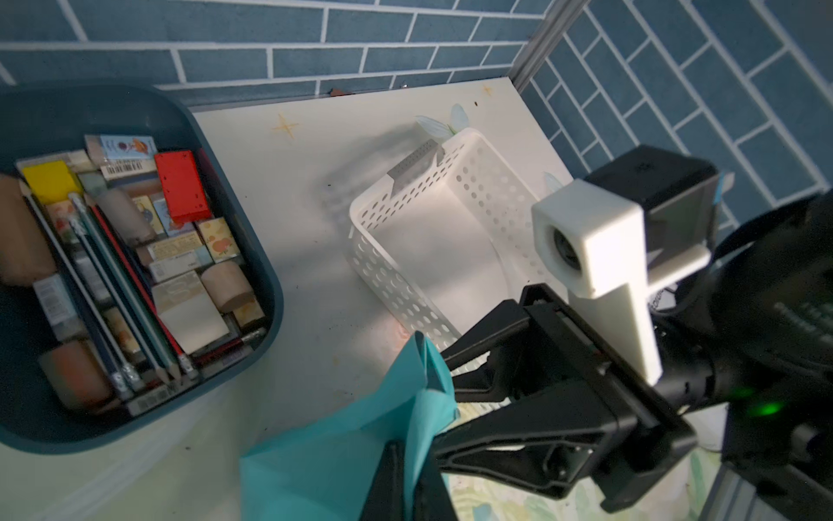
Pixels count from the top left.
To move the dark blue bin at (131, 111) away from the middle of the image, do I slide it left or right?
left
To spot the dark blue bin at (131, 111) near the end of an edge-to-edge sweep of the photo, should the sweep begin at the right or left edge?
right
